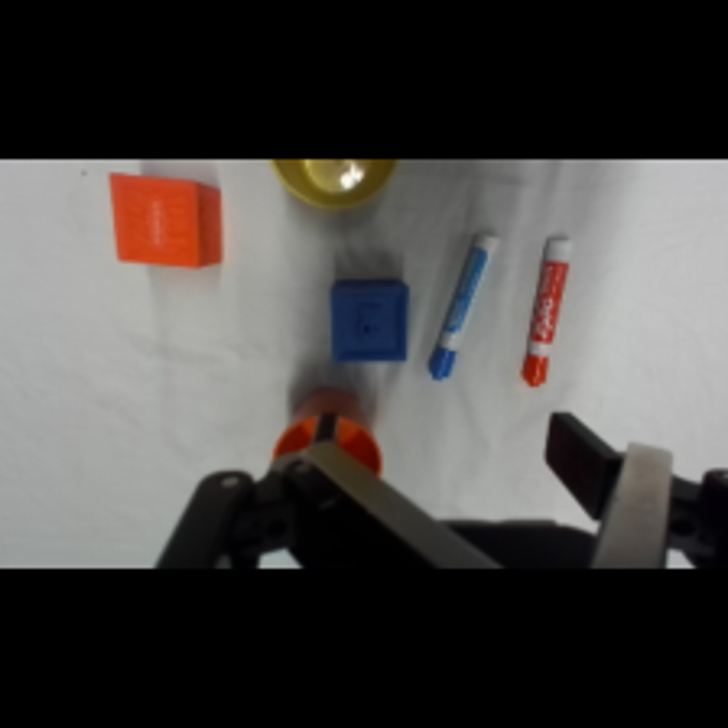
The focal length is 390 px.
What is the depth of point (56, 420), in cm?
36.1
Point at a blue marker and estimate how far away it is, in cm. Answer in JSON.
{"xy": [482, 248], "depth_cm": 31.8}
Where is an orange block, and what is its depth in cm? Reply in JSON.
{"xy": [157, 222], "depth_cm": 26.8}
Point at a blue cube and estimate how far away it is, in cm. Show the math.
Position in the image: (368, 316)
Edge pixels: (370, 281), (370, 359)
Span in pixels = 359 - 281 = 78 px
Real span ≈ 5.9 cm
Depth = focal length * real span / span in pixels = 390 * 5.9 / 78 = 29.5 cm
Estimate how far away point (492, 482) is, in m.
0.399
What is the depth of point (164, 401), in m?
0.360
